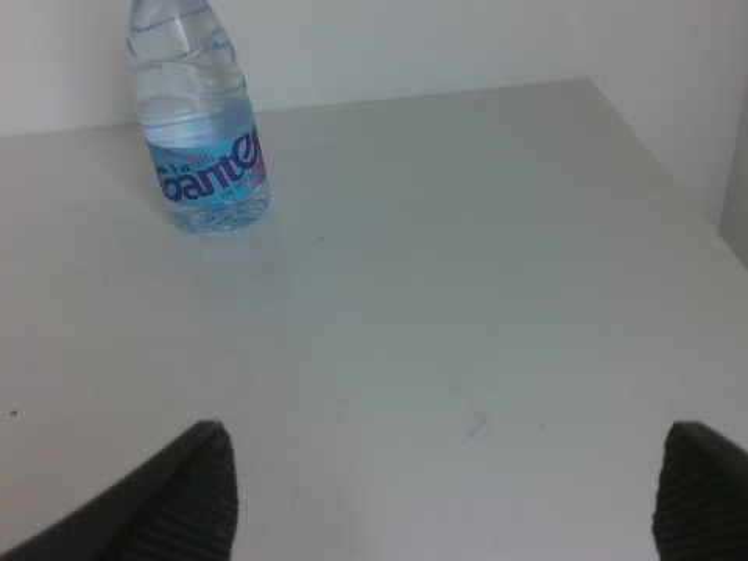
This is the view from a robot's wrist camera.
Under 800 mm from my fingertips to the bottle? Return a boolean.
True
